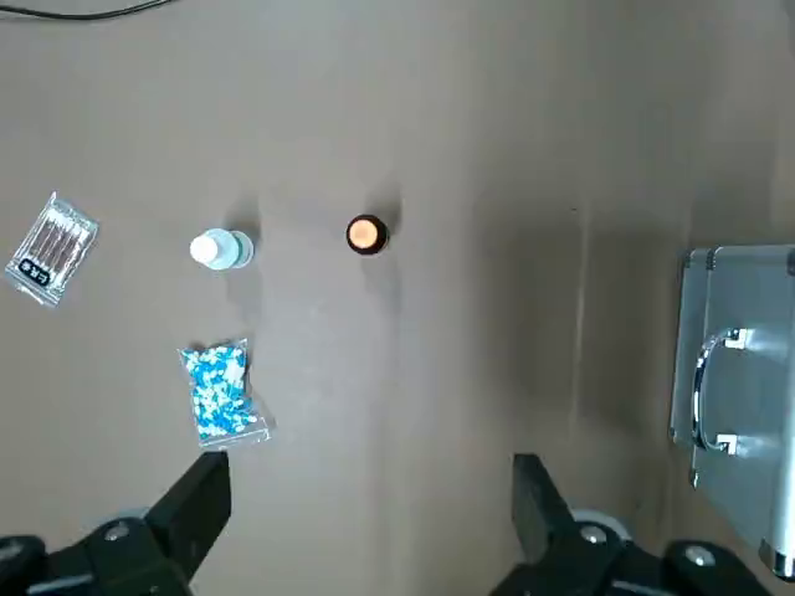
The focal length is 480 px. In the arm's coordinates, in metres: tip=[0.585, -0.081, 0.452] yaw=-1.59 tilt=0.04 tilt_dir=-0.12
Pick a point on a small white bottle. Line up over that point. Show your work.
Small white bottle: pixel (219, 248)
Going straight down, the gripper lands at: (397, 314)
Error right in the image ~ -0.191 m
Error up in the image ~ 0.082 m
Image right, in the arm's axes = (cos(yaw), sin(yaw)) = (cos(-1.59), sin(-1.59)) = (-0.019, -1.000)
Image up, in the arm's axes = (-sin(yaw), cos(yaw)) = (1.000, -0.019)
Move = error right * image right + error up * image up = -0.191 * (-0.019, -1.000) + 0.082 * (1.000, -0.019) = (0.086, 0.189) m
Goal = tip + move = (0.585, -0.081) + (0.086, 0.189) = (0.671, 0.108) m
Length of the move = sqrt(0.086**2 + 0.189**2) = 0.208 m
Lined up to begin with (within 0.02 m)? 0.208 >= 0.02, so no
